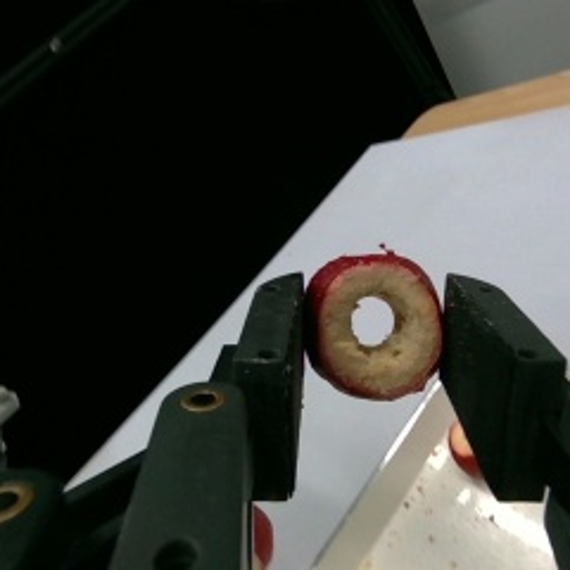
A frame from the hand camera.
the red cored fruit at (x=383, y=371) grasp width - 0.02 meters.
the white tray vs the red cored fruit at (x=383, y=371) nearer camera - The red cored fruit.
